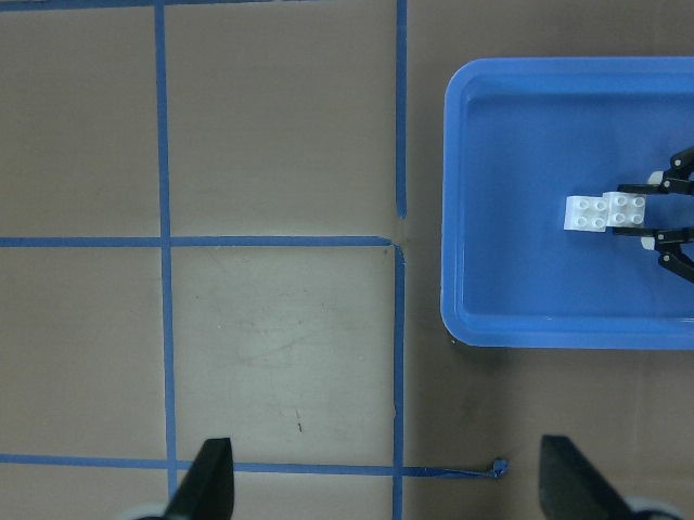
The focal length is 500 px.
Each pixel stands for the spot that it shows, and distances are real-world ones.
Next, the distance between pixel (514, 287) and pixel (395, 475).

roughly 23.1 cm

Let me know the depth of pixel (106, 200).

roughly 52.2 cm

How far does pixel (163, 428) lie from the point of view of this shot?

roughly 53.8 cm

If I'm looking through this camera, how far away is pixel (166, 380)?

roughly 53.4 cm

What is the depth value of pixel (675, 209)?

roughly 48.6 cm

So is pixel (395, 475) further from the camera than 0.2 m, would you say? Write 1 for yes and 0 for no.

1

